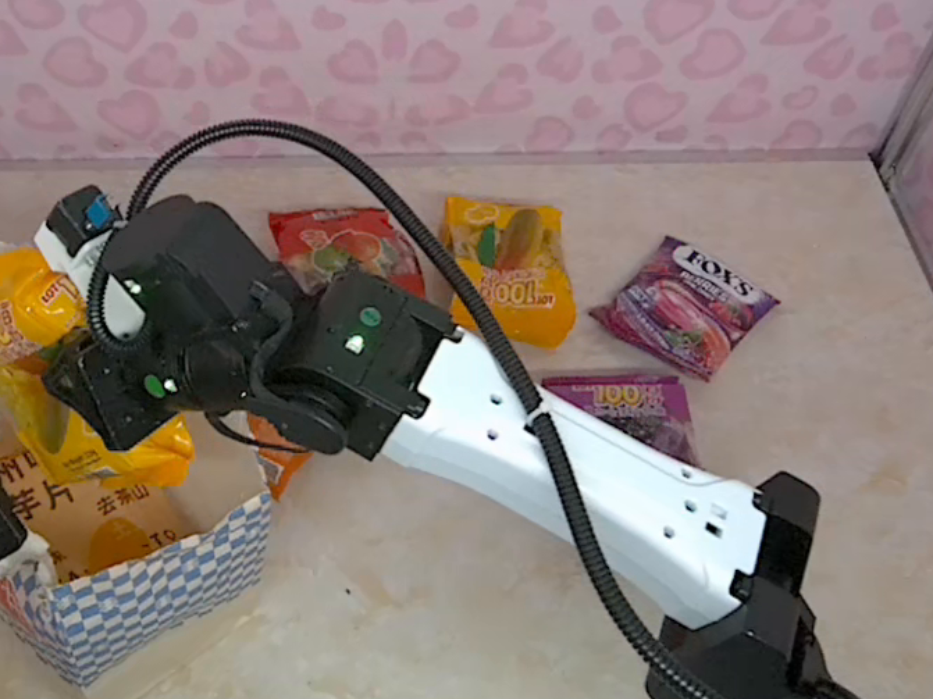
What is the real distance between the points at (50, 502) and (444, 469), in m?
0.474
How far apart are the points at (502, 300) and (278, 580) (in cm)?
33.7
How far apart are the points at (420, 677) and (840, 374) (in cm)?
52.5
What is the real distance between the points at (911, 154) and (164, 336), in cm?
104.5
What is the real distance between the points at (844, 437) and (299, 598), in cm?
54.6
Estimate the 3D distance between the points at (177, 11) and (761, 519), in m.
0.805
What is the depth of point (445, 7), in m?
1.106
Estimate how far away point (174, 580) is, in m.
0.688
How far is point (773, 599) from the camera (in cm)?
47.6
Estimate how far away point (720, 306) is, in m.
1.061
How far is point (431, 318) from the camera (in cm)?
52.3
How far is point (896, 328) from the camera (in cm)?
108.7
